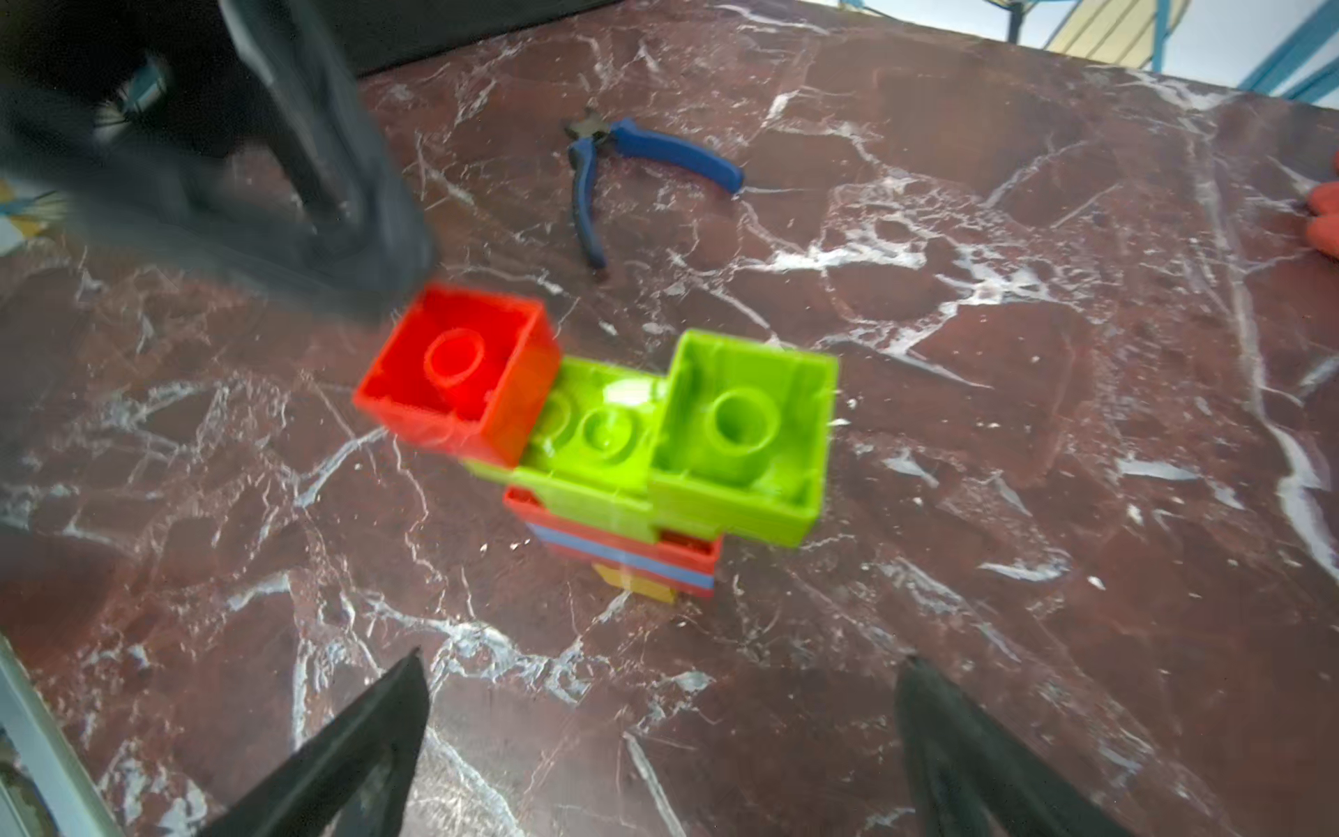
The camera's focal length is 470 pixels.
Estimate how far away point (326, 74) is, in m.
0.073
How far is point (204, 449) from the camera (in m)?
0.273
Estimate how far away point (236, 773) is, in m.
0.196
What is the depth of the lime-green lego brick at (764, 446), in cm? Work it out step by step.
Real span ≈ 3.2 cm
Edge pixels: (660, 426), (826, 458)
Span in the image = sqrt((826 - 660)^2 + (458 - 426)^2) = 169 px
Depth = focal length * real span / span in the image = 470 * 3.2 / 169 = 8.9 cm
